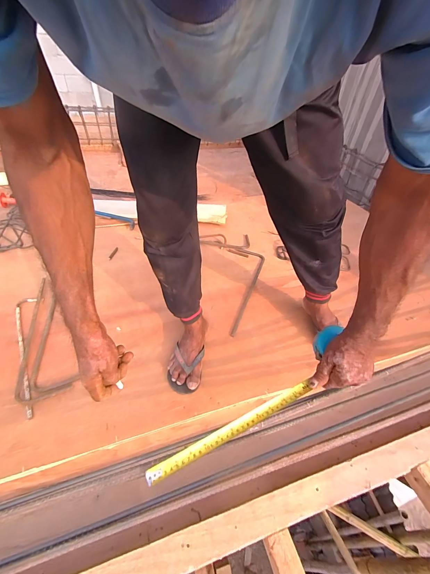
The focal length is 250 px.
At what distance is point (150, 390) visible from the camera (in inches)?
28.51

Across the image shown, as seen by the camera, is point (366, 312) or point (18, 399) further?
point (18, 399)

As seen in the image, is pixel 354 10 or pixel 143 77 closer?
pixel 354 10

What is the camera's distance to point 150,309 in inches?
37.14

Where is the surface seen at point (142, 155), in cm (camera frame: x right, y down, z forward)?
(-13.3, -24.2, 47.0)

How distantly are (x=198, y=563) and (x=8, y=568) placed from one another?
0.342m

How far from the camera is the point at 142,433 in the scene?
64.1cm

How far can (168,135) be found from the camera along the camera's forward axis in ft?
1.553

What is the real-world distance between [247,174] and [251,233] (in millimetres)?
833

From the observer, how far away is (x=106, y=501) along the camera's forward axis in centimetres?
65.4

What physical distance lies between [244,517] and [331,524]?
6.409ft

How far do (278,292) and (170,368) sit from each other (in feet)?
1.712

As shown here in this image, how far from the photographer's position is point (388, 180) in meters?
0.272

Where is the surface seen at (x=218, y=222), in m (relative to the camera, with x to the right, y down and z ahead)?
(0.021, -0.338, 1.337)

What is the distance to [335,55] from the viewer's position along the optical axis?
0.172 m

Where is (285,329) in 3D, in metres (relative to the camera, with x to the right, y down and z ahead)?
(0.247, 0.150, 0.890)

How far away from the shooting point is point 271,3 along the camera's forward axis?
140 mm

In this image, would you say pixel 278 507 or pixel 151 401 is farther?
pixel 151 401

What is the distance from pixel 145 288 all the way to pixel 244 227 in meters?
0.637

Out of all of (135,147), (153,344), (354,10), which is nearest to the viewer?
(354,10)

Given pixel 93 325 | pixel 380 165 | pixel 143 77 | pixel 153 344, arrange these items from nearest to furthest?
pixel 143 77, pixel 93 325, pixel 153 344, pixel 380 165

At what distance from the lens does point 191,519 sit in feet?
2.203

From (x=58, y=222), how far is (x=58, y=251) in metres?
0.037
